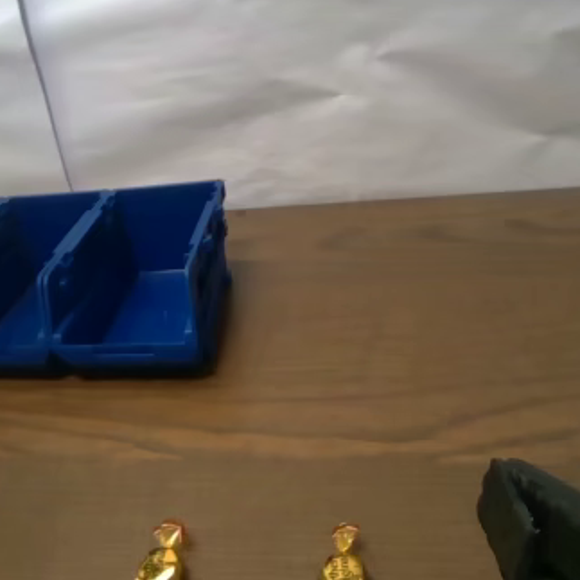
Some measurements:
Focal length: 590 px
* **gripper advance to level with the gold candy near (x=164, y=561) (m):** 0.100
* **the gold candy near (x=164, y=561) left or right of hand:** left
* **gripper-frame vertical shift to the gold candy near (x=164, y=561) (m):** 0.164 down
